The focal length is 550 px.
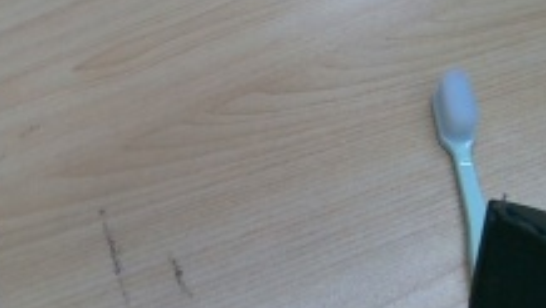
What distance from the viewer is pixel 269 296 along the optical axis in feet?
0.627

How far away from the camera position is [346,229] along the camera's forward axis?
0.206m

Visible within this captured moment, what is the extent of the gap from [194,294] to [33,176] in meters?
0.090

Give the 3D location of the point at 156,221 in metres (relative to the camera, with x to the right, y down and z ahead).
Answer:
(-0.046, 0.026, 0.208)

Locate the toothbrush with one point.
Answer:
(477, 221)

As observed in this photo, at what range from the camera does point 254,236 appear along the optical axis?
0.670 ft

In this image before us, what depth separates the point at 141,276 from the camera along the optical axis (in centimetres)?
19.5

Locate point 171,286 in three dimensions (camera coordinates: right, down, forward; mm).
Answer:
(-37, 49, 193)

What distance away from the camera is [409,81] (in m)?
0.244

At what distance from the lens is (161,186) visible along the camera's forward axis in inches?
8.54

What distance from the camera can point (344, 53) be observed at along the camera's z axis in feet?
0.833

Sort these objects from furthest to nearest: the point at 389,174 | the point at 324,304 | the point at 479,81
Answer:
the point at 479,81
the point at 389,174
the point at 324,304

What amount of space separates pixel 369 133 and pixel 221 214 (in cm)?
6.8

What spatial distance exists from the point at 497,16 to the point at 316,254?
5.51 inches

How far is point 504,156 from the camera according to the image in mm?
223

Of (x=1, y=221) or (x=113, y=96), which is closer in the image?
(x=1, y=221)

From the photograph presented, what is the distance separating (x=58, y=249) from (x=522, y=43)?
0.210m

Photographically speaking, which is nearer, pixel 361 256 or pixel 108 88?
pixel 361 256
